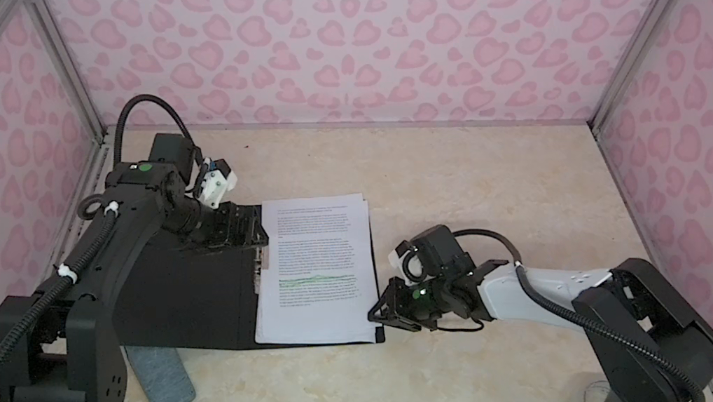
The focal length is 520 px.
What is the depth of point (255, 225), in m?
0.815
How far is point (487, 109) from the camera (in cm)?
123.7
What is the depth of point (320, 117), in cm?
124.5
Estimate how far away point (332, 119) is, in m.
1.250
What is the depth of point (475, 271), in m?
0.729
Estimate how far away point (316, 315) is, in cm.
92.5
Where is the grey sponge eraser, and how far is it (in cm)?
(169, 389), 82.6 cm
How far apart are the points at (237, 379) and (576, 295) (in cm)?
56.1
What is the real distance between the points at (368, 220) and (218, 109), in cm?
45.0
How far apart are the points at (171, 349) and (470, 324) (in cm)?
51.5
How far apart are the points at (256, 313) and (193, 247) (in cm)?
21.7
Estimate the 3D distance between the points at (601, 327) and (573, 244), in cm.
60.9
